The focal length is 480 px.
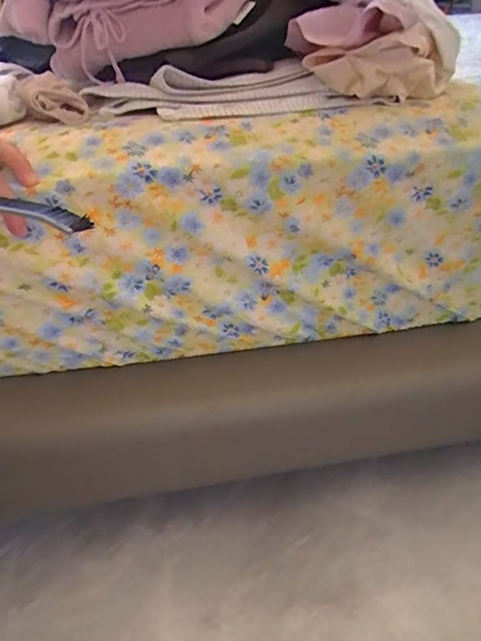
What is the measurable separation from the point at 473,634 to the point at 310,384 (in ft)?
1.03

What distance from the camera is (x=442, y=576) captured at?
543 millimetres

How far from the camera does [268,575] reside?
0.55 meters

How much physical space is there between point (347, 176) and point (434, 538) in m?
0.45

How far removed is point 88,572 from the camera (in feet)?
1.84

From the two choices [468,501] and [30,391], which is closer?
[30,391]

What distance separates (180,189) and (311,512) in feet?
1.46

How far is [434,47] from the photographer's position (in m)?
0.51

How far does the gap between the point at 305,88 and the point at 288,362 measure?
0.29 metres

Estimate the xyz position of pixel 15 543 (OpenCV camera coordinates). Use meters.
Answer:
(-0.281, 0.279, 0.597)

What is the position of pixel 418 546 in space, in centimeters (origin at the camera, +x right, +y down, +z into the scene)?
(21.8, 27.7, 57.3)

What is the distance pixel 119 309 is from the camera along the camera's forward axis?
479 mm

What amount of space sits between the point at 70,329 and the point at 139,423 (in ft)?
0.38

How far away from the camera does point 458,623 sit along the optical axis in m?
0.50

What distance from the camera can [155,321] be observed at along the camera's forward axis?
1.634 feet

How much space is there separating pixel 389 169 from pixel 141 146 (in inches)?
9.03

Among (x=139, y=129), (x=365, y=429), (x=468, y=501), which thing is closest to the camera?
(x=139, y=129)

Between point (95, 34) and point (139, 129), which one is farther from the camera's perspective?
point (95, 34)

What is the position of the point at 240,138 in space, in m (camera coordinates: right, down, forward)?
(0.000, -0.168, 0.441)

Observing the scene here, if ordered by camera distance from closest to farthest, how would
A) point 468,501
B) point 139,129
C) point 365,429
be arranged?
1. point 139,129
2. point 365,429
3. point 468,501

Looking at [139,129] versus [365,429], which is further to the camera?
[365,429]

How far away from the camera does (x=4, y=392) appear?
1.653ft

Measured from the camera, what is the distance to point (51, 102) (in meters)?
0.46
